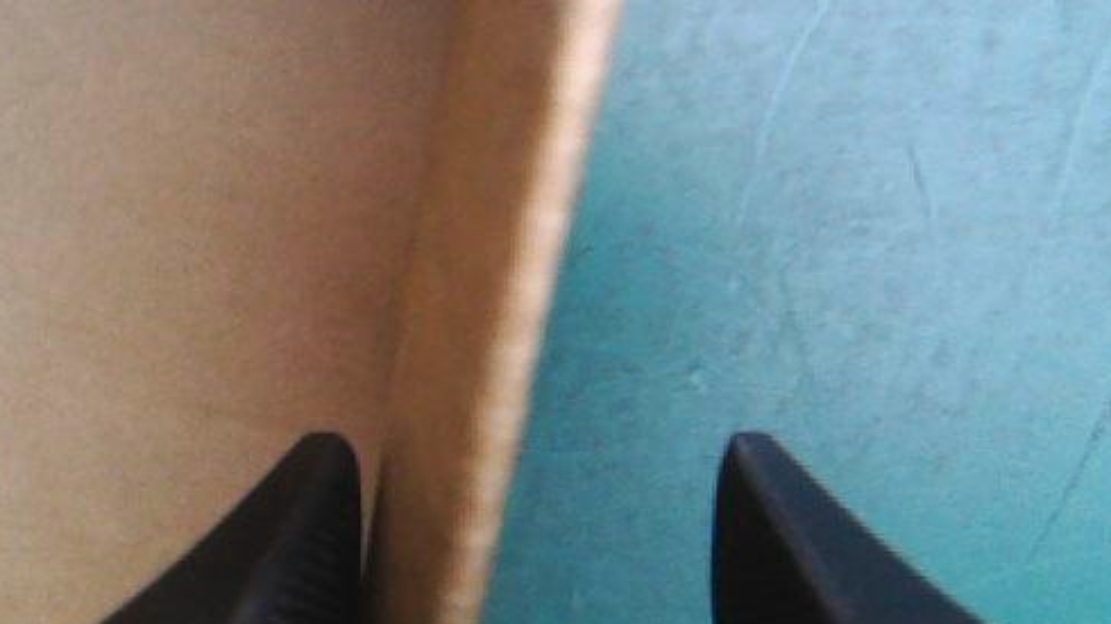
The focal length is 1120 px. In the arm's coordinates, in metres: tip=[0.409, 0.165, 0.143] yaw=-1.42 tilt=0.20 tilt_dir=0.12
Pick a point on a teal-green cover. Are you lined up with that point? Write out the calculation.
Teal-green cover: at (912, 221)
Spot straight below the gripper: (525, 361)
Offset right in the image ≈ 0.061 m
Offset up in the image ≈ 0.023 m
Image right, in the arm's axes = (cos(yaw), sin(yaw)) = (cos(-1.42), sin(-1.42)) = (0.150, -0.989)
Image up, in the arm's axes = (-sin(yaw), cos(yaw)) = (0.989, 0.150)
Move = offset right × image right + offset up × image up = 0.061 × (0.150, -0.989) + 0.023 × (0.989, 0.150) = (0.032, -0.057) m
Goal = tip + move = (0.409, 0.165) + (0.032, -0.057) = (0.441, 0.108) m
Distance to move = √(0.032² + (-0.057)²) = 0.065 m
Lined up (within 0.02 m)? 0.065 ≥ 0.02, so no
